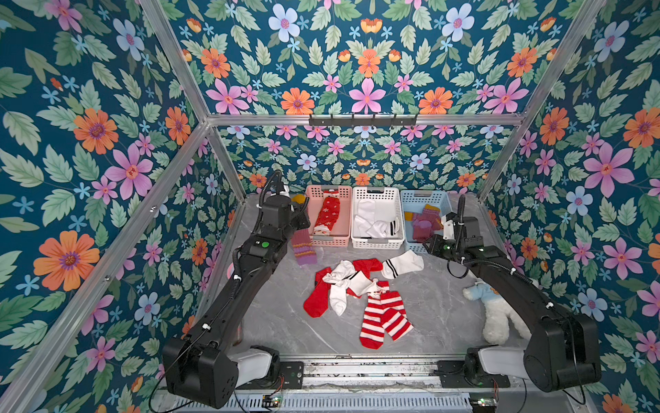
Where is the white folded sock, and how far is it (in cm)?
(409, 261), 99.1 cm
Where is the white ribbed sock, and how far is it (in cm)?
(344, 277), 92.1 cm
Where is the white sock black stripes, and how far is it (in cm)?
(394, 225), 107.7 cm
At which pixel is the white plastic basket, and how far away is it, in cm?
(376, 223), 110.3 cm
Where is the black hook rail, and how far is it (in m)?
(373, 121), 0.932 m
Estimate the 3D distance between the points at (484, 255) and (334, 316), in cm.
51.8
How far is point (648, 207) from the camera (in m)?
0.578
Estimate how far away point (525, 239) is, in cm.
98.2
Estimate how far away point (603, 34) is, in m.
0.677
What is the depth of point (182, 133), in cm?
84.9
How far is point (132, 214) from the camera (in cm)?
65.5
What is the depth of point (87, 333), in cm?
54.6
